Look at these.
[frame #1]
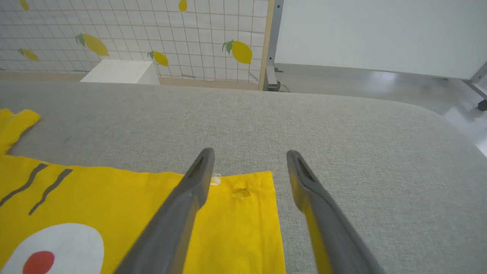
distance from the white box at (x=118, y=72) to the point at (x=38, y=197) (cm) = 71.6
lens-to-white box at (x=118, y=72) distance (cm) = 73.5
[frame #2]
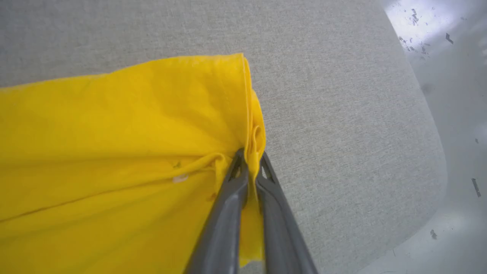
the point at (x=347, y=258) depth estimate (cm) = 15.2
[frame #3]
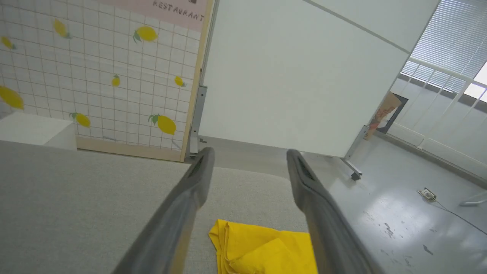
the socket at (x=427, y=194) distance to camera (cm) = 140.8
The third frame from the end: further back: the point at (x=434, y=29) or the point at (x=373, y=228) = point at (x=434, y=29)
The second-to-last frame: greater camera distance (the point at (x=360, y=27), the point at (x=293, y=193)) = point at (x=360, y=27)
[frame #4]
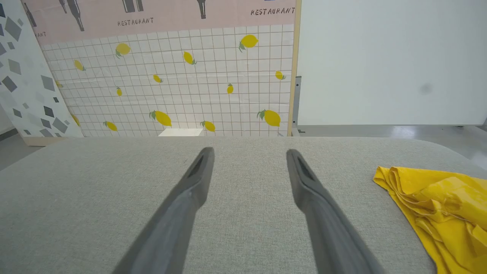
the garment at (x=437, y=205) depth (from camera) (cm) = 20.7
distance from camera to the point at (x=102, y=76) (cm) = 95.7
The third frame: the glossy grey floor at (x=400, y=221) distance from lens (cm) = 105.9
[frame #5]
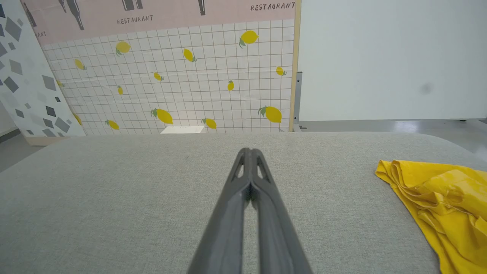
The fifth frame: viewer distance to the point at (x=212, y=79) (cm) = 91.0
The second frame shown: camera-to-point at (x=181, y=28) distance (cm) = 15.3
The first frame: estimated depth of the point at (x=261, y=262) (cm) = 14.8
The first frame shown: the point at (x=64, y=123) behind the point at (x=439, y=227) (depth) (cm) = 6.3
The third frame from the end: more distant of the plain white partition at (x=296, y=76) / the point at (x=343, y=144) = point at (x=343, y=144)
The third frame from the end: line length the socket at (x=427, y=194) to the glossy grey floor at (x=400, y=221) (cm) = 63.4
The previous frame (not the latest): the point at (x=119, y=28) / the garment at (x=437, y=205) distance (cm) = 116.2
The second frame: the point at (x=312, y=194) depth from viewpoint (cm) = 15.4
